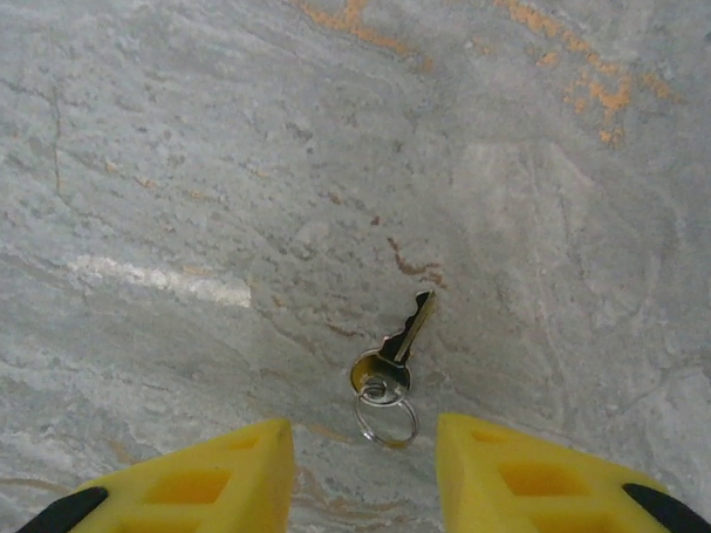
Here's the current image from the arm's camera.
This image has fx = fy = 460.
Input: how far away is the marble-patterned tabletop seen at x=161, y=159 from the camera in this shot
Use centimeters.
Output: About 9.3 centimeters from the camera.
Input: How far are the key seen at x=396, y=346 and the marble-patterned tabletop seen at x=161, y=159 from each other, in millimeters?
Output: Looks like 63 millimeters.
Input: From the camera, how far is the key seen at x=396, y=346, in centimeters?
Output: Roughly 10.2 centimeters.
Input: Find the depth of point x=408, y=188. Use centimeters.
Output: Approximately 9.1 centimeters.
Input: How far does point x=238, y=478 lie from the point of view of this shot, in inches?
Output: It's about 2.7 inches away.
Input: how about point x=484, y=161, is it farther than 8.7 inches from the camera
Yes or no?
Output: no
